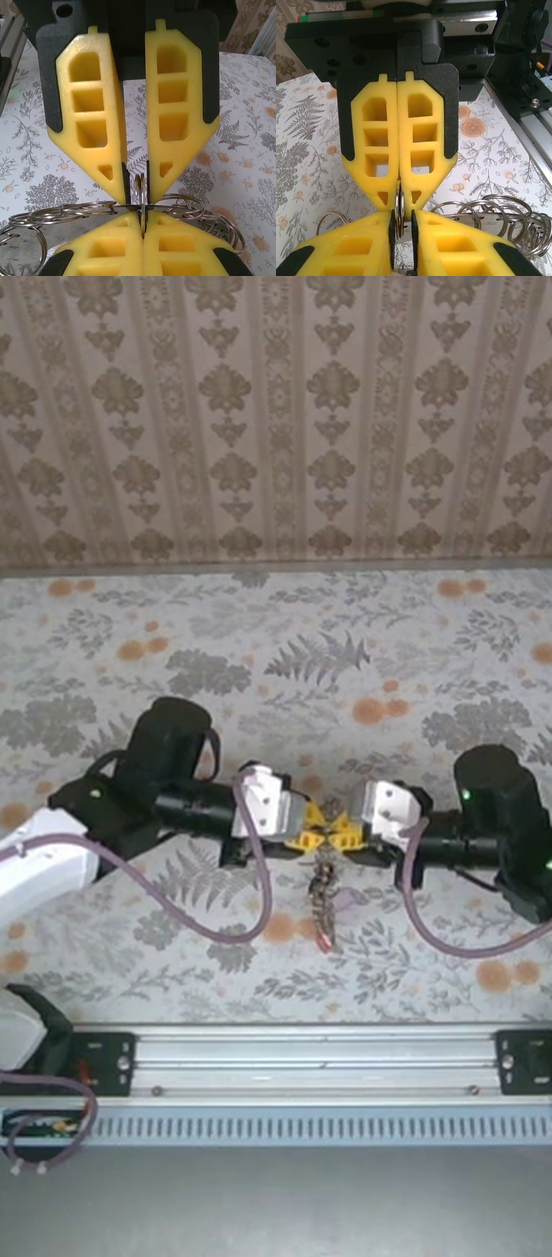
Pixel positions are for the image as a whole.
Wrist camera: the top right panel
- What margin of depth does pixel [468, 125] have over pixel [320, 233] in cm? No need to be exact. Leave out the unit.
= 7
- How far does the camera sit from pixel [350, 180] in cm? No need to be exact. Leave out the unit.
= 35
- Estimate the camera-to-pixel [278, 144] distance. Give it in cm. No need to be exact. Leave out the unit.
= 44
